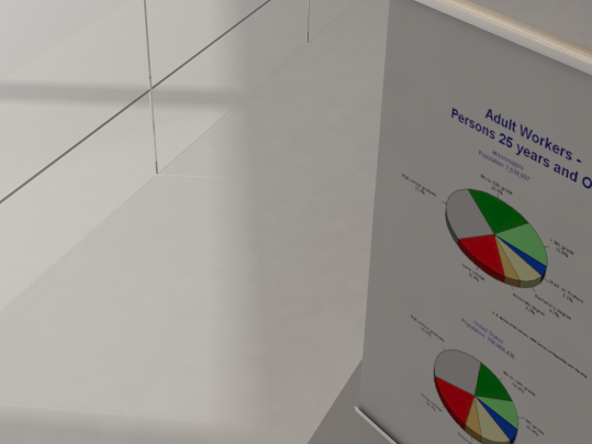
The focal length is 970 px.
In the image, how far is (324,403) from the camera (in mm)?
3784

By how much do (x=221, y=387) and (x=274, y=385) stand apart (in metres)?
0.21

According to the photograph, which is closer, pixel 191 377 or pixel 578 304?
pixel 578 304

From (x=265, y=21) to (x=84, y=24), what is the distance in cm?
185

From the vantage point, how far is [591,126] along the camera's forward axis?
4.94 feet

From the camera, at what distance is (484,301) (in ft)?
6.03

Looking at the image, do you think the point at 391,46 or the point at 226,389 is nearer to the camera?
the point at 391,46

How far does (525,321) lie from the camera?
1.77 m

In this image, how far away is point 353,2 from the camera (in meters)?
7.11

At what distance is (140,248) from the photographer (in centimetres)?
459

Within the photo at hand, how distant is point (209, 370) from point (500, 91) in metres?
2.52

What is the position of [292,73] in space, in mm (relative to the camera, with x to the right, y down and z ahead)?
(-23, -940, 6171)

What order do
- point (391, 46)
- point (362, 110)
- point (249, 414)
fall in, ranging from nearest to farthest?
point (391, 46)
point (249, 414)
point (362, 110)

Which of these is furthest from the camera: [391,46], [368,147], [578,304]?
[368,147]

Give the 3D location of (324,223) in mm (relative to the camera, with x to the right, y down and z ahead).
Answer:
(137, 8, 4795)

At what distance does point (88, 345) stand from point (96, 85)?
47.6 inches

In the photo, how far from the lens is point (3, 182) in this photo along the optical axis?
13.0ft

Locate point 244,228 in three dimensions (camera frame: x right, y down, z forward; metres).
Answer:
(-0.25, 0.03, 4.75)

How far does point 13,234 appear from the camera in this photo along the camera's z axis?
13.5 feet

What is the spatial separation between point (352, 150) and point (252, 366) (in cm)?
181

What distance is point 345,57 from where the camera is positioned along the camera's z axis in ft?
20.9

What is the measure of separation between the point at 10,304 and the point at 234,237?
111cm

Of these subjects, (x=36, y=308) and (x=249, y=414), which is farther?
(x=36, y=308)
